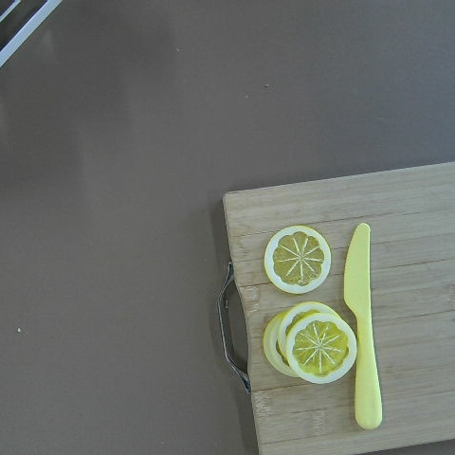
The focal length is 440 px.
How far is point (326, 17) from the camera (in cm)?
42.3
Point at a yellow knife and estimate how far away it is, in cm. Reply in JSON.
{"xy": [360, 326], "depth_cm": 37.4}
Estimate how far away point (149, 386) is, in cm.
39.1
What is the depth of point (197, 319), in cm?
39.7
